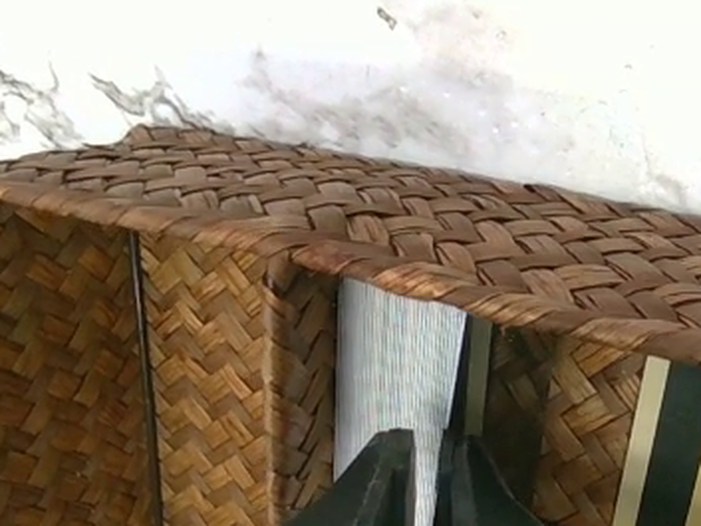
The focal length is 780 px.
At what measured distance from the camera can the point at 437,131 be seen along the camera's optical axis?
205 millimetres

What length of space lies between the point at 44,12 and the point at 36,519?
0.510 feet

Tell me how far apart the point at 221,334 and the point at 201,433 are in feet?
0.13

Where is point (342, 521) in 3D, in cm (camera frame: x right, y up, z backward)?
(-0.1, -3.2, -9.6)

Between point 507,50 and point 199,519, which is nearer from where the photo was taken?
point 507,50

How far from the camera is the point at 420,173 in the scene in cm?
19.8

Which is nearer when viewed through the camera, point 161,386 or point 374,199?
point 374,199

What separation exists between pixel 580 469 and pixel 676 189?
7.9cm

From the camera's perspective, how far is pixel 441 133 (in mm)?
204

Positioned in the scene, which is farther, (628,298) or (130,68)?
(130,68)

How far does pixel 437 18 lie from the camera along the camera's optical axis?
198 mm

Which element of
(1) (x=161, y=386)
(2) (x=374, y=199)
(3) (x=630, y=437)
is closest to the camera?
(2) (x=374, y=199)

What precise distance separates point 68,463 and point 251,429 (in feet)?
0.18

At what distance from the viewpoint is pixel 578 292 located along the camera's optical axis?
0.12 meters

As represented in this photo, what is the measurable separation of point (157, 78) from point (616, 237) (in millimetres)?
152

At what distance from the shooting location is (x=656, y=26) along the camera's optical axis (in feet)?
0.56

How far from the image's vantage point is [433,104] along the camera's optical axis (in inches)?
8.01

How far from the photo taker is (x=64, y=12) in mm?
259

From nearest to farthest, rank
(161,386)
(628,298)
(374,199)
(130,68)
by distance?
1. (628,298)
2. (374,199)
3. (130,68)
4. (161,386)

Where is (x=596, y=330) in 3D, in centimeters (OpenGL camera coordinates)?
(3.6, -1.0, -10.9)

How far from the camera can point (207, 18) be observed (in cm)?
23.3

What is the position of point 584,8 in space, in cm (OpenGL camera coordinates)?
(5.4, 5.8, -17.9)

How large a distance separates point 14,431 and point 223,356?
0.206 feet
